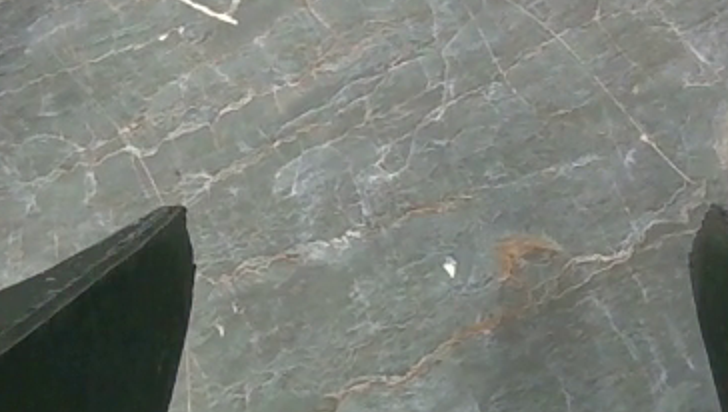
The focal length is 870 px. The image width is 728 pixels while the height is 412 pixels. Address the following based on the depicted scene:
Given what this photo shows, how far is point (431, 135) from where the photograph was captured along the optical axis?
281 mm

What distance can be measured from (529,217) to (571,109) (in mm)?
39

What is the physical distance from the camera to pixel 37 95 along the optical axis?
32.3 cm

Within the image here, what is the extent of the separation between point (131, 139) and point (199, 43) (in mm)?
42

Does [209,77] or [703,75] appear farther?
[209,77]

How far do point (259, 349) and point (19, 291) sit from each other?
0.164 meters

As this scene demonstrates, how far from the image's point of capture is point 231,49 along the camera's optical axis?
0.311 meters

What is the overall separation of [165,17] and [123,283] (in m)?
0.221

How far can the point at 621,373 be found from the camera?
0.242 meters

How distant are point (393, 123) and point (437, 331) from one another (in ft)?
0.232

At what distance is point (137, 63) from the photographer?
1.046ft

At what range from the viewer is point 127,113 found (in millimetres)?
312

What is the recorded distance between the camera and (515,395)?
0.247m

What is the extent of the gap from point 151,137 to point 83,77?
4.0 cm

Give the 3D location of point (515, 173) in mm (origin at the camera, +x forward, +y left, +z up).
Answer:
(270, -48, 11)

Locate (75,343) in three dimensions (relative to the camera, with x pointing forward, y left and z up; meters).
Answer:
(0.108, 0.034, -0.016)

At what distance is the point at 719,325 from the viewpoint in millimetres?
131

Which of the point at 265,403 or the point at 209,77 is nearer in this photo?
the point at 265,403

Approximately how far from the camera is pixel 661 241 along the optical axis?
0.826ft

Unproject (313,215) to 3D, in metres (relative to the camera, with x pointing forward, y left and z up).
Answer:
(0.281, 0.016, -0.002)
